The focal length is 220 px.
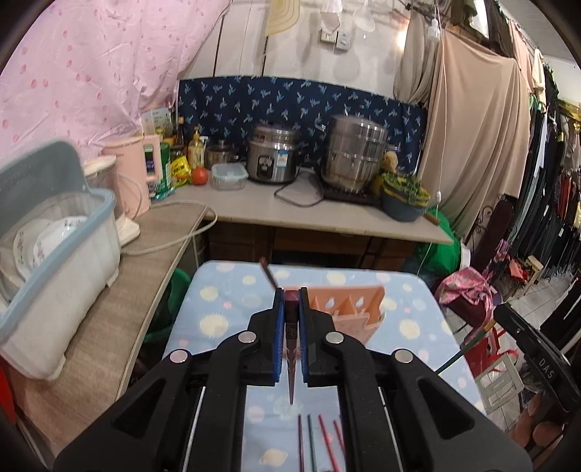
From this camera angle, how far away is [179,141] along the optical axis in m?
0.958

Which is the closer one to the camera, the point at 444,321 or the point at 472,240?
the point at 444,321

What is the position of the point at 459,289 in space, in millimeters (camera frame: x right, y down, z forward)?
(922, 298, 937)

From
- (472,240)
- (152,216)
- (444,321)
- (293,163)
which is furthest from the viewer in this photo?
(472,240)

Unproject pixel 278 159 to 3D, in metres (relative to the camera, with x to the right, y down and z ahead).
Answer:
(-0.054, -0.332, 0.933)

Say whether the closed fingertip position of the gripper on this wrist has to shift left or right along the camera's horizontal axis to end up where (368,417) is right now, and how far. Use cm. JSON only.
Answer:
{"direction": "right", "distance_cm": 1.9}

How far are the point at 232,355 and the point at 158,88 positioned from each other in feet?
3.904

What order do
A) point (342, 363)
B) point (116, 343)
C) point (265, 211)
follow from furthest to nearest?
1. point (265, 211)
2. point (116, 343)
3. point (342, 363)

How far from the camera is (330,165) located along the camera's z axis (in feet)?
3.064

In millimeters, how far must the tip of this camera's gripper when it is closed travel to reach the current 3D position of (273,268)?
475

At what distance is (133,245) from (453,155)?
157.2 centimetres

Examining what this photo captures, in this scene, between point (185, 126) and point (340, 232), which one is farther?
point (185, 126)

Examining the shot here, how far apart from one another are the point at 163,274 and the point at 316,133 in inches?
41.73

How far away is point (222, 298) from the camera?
1.613 feet

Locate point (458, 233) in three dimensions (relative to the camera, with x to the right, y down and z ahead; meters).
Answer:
(1.174, -0.012, 1.243)

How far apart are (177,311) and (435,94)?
5.394 ft

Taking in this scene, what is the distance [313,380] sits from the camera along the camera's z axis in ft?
0.206

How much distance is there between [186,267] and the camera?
0.804m

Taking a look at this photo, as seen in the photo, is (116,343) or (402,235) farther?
(402,235)

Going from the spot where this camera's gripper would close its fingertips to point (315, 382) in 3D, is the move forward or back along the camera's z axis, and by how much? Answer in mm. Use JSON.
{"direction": "back", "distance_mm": 67}

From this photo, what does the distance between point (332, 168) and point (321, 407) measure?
0.874 metres

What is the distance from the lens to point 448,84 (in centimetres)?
79.4

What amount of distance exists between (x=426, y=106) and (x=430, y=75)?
210 mm

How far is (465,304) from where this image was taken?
0.898 metres

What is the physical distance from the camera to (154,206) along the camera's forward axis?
661 millimetres

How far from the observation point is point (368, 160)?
0.867 m

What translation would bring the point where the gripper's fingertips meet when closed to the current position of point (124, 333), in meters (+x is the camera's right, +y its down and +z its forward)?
(-0.300, 0.141, 0.159)
